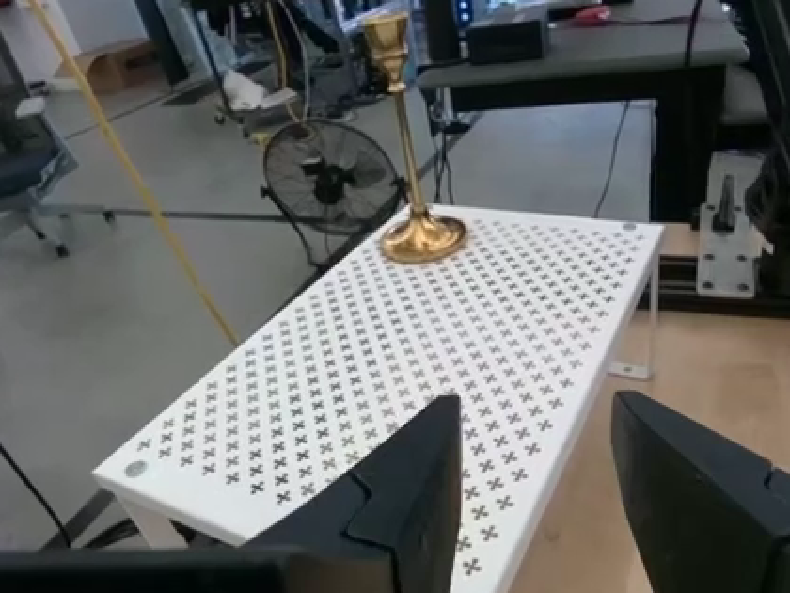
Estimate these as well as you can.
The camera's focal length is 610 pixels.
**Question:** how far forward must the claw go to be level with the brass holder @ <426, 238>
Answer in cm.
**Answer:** 34.0

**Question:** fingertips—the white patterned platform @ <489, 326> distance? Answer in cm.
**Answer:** 25.1

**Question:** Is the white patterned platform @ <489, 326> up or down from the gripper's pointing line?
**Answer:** down

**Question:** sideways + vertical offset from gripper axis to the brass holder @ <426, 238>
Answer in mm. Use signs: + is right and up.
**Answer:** [-47, -50]

